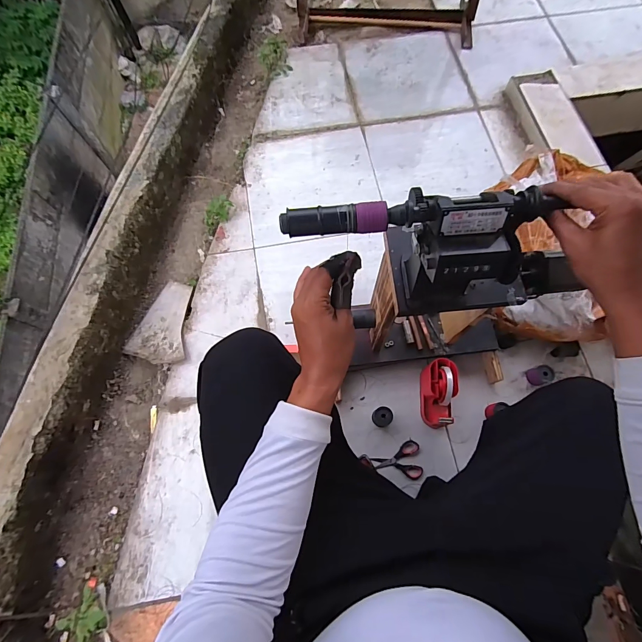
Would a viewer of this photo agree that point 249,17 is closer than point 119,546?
No

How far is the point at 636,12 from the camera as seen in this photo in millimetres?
1317

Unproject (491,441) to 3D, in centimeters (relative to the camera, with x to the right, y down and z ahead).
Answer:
(28.5, 20.2, 56.9)

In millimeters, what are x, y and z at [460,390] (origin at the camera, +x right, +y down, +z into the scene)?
(354, 178, 863)

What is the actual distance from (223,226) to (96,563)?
87.8 centimetres

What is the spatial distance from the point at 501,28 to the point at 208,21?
3.482ft

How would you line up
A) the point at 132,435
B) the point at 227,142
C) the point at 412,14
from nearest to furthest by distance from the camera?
the point at 132,435 < the point at 227,142 < the point at 412,14

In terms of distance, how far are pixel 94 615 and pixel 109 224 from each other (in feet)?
2.85

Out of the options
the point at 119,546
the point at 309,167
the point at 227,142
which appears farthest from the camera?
the point at 227,142

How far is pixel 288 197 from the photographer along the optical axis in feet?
3.45

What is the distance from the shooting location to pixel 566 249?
377 millimetres

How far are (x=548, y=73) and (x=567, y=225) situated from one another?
1.14m

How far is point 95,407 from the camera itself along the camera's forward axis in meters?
0.86

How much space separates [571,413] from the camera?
0.55 meters

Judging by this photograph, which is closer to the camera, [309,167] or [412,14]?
[309,167]

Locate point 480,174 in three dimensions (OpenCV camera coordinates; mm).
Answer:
(494, -450, 1066)

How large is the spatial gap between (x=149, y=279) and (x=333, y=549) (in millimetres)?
866

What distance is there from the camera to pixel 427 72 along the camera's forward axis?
122.8cm

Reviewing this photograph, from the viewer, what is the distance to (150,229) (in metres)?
0.99

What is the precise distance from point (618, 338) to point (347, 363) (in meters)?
0.29

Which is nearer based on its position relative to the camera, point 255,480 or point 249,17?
point 255,480

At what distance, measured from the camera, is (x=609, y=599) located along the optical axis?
2.293 ft

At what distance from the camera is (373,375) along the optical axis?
0.87 metres
